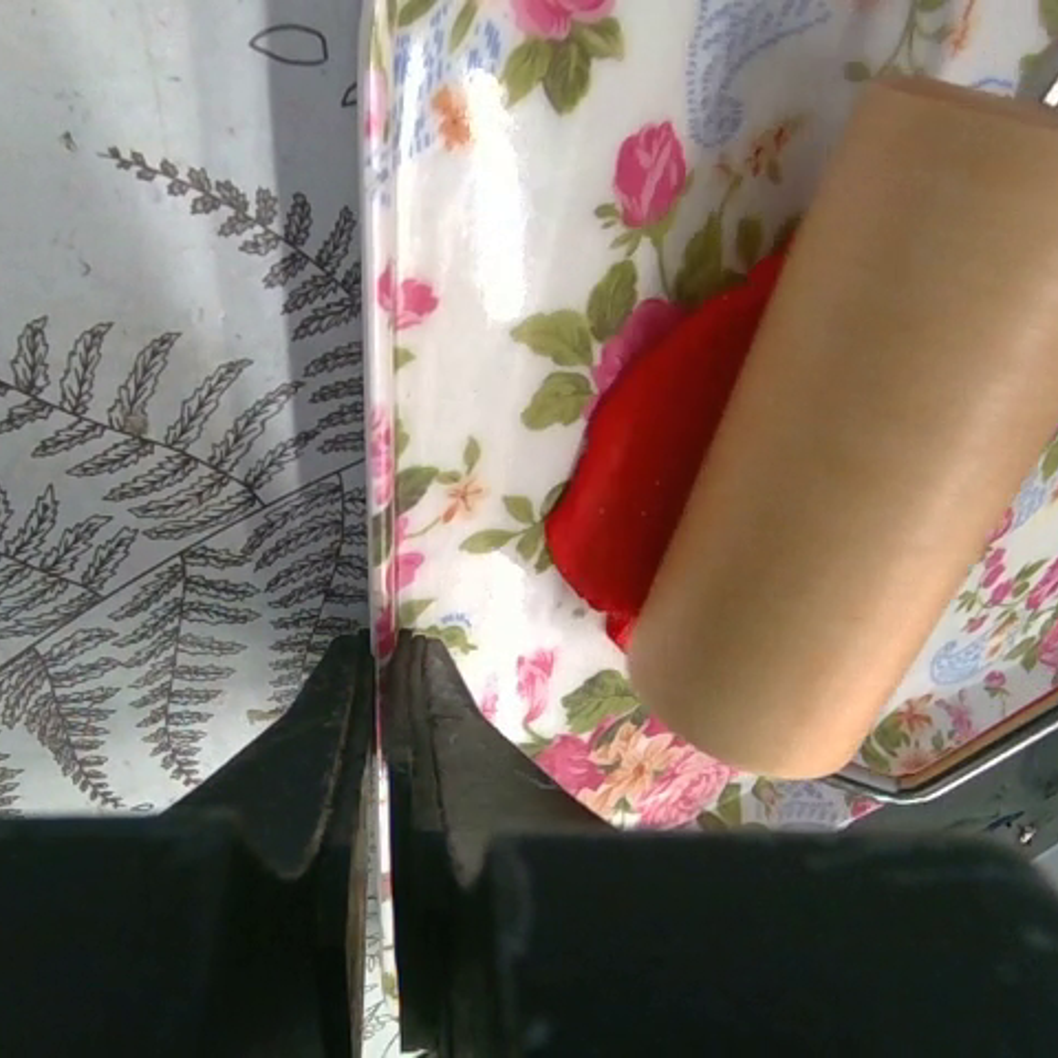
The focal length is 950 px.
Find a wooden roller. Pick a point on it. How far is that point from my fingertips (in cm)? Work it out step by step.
Where the fingertips would meet: at (394, 658), depth ≈ 14.9 cm
Wooden roller: at (997, 214), depth ≈ 10.2 cm
Ahead = object depth - fingertip depth = 10.2 - 14.9 = -4.7 cm
Right of the fingertips ≈ 6.7 cm
Down from the fingertips ≈ -5.4 cm
Total distance = √(ahead² + right² + down²) = √((-4.7)² + 6.7² + (-5.4)²) = 9.8 cm
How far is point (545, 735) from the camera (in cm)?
18.5
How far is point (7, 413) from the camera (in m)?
0.108
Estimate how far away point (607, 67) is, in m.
0.116
